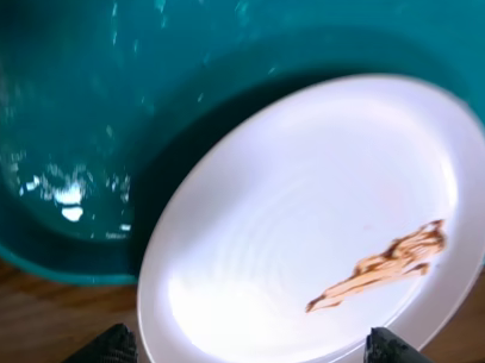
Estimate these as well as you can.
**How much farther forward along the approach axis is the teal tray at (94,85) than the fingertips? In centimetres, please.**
7.3cm.

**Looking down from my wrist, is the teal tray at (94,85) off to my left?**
Yes.

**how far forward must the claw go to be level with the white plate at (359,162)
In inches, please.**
4.4in.

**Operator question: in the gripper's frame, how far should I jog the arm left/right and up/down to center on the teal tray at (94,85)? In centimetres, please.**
Left 5.5cm / up 5.1cm.

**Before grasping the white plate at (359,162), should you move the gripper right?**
Yes.

